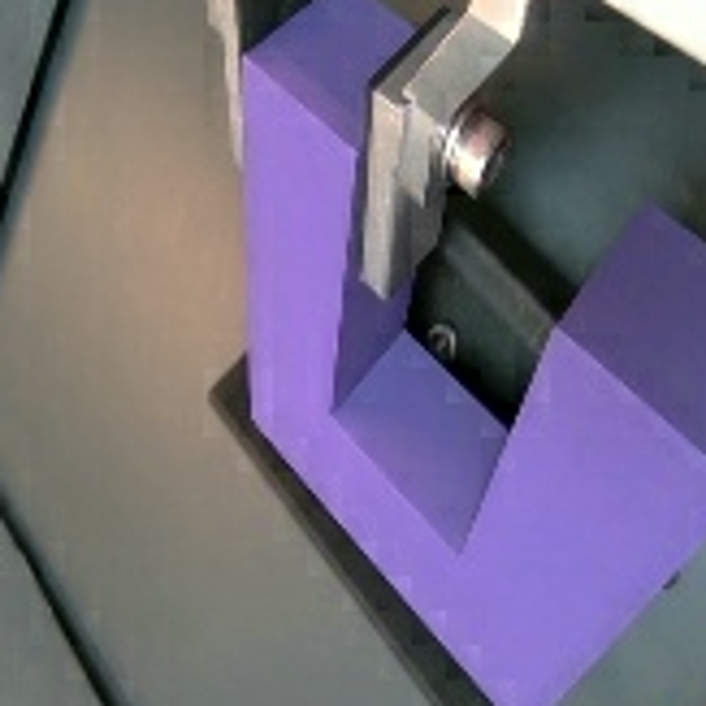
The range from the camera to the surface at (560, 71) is 19 centimeters.
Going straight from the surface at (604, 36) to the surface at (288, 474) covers 13 centimeters.
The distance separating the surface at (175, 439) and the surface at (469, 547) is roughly 16 centimeters.
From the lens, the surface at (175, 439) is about 27 centimeters away.
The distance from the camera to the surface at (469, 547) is 15 centimeters.
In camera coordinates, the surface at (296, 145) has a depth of 13 centimeters.
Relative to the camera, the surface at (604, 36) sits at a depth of 19 centimeters.
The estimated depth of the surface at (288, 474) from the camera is 21 centimeters.
